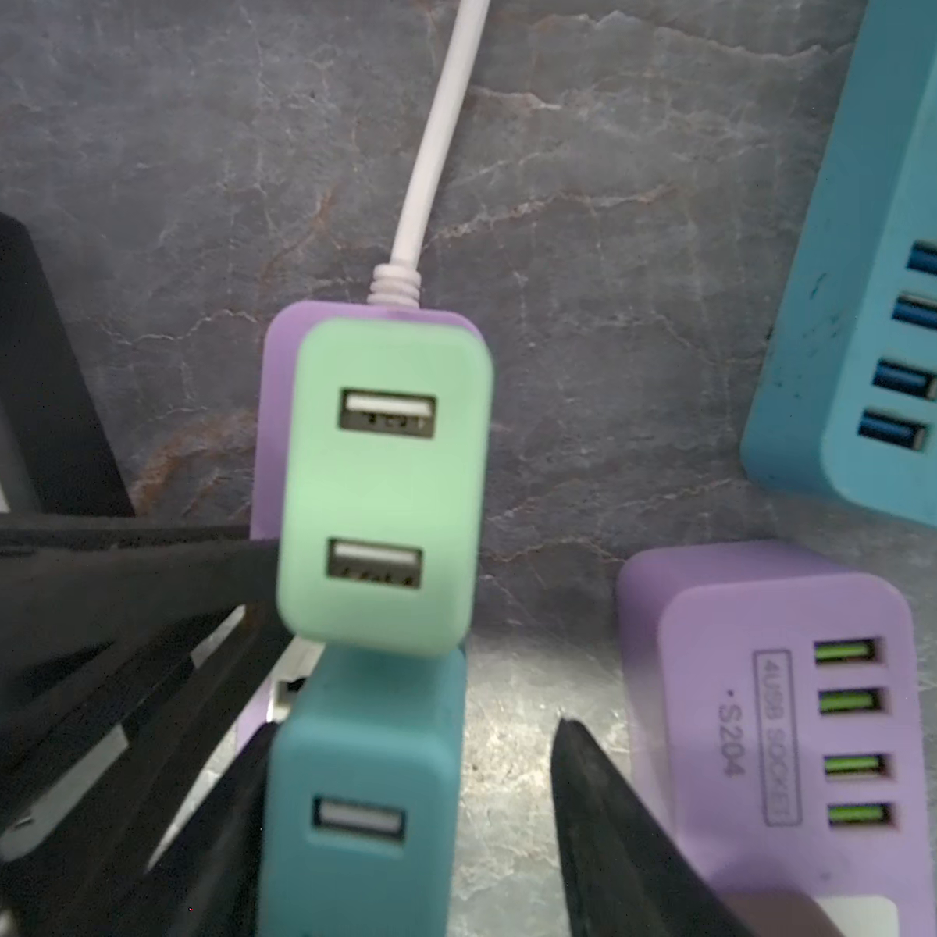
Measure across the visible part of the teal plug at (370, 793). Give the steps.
Real span: about 2.5 cm
Endpoints: (268, 786), (458, 799)
Span in the image = sqrt((458 - 268)^2 + (799 - 786)^2) = 190 px
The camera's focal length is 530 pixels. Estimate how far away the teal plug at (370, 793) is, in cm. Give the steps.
Depth = focal length * real span / span in the image = 530 * 2.5 / 190 = 7.0 cm
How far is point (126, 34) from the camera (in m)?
0.15
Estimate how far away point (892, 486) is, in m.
0.10
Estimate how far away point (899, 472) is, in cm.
10.3
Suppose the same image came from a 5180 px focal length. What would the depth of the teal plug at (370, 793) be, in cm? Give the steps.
Depth = focal length * real span / span in the image = 5180 * 2.5 / 190 = 68.2 cm
